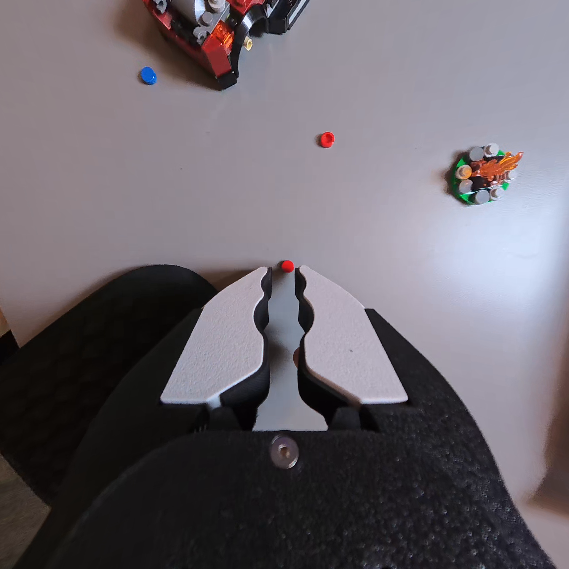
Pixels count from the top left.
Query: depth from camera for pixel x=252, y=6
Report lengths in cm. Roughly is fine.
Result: 11 centimeters
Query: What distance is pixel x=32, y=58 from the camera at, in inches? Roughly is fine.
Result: 6 inches
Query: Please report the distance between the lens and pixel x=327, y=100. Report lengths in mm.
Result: 141 millimeters
